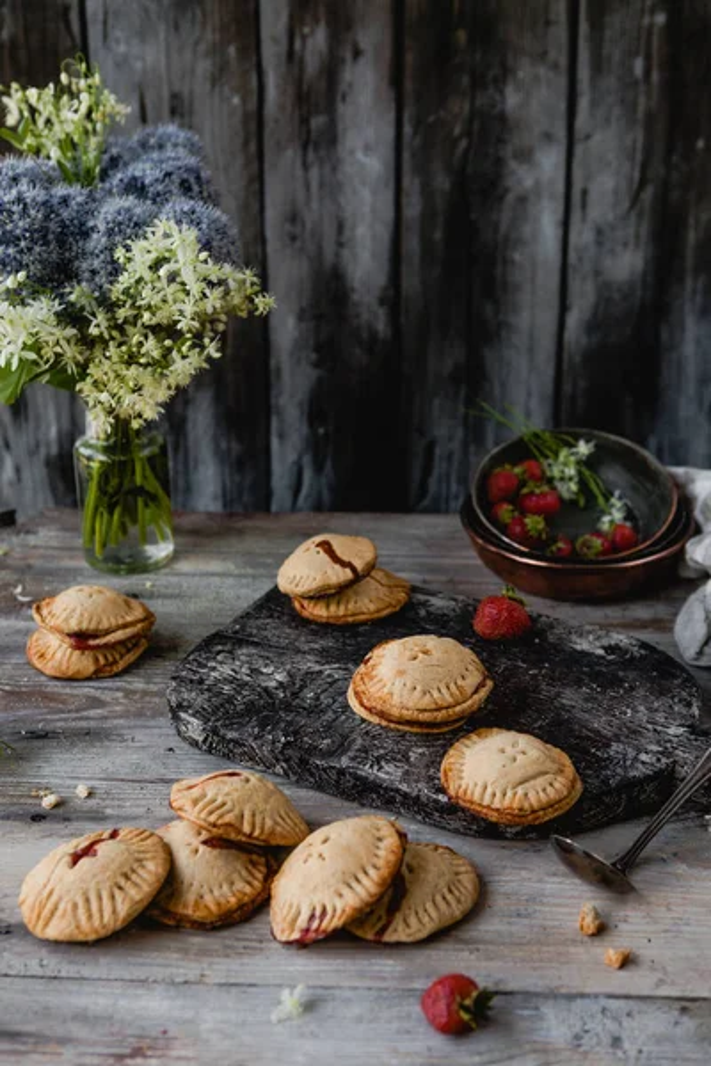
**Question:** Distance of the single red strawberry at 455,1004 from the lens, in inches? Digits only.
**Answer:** 35.7

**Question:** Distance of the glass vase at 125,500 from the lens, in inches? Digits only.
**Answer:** 50.4

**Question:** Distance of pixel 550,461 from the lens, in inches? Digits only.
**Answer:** 52.6

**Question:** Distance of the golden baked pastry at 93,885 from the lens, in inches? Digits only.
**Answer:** 37.7

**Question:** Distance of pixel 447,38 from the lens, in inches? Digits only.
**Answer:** 52.3

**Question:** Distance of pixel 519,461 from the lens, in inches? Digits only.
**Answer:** 53.2

